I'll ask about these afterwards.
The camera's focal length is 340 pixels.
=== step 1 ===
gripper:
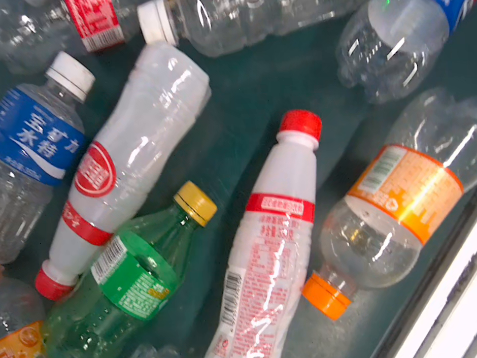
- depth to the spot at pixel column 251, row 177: 0.286 m
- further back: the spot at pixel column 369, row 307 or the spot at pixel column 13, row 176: The spot at pixel column 369, row 307
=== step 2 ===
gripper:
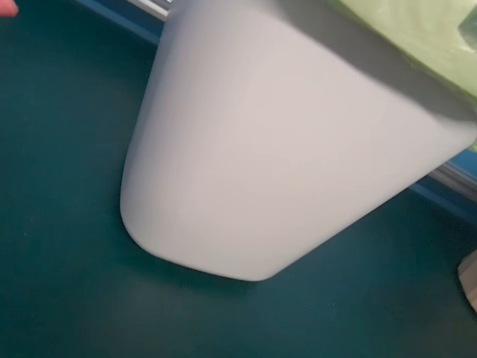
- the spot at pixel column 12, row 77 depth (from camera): 0.377 m
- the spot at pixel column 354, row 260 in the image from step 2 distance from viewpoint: 0.512 m
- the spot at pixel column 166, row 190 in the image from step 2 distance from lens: 0.270 m
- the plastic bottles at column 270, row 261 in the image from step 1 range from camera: 0.223 m
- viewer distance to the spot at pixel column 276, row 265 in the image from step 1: 0.223 m
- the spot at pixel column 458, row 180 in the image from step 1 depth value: 0.228 m
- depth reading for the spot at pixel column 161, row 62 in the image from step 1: 0.230 m
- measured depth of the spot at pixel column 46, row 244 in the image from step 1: 0.282 m
